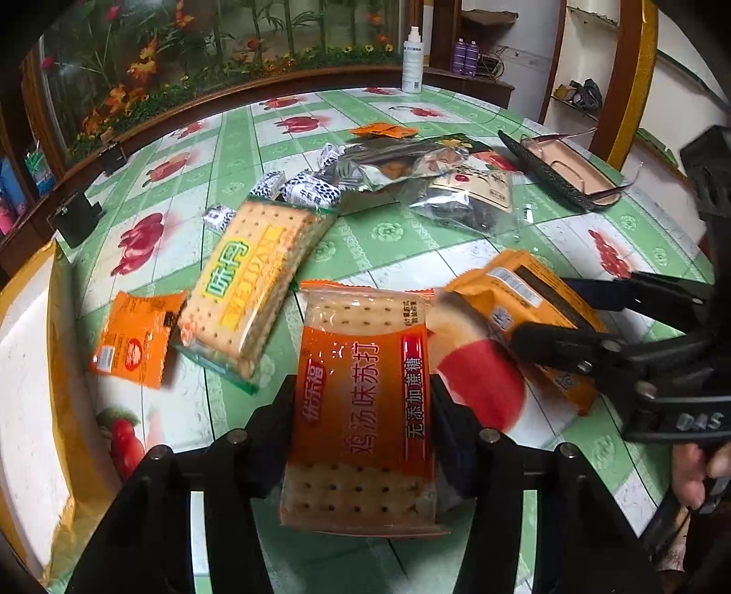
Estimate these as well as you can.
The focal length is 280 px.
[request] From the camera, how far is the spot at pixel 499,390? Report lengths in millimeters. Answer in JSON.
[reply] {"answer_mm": 126}
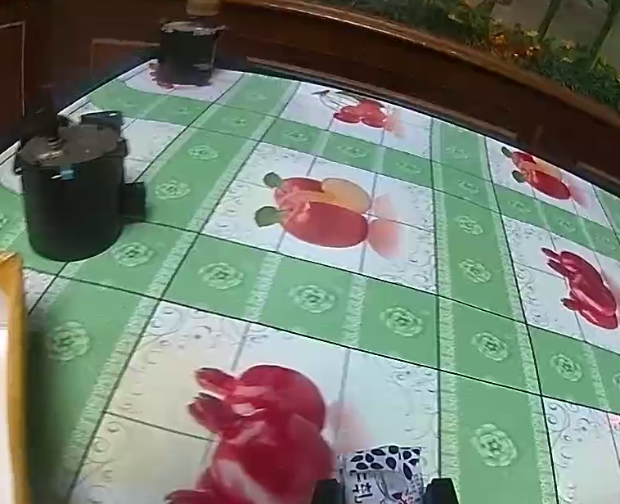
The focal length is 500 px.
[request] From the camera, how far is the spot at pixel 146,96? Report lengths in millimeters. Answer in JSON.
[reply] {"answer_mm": 434}
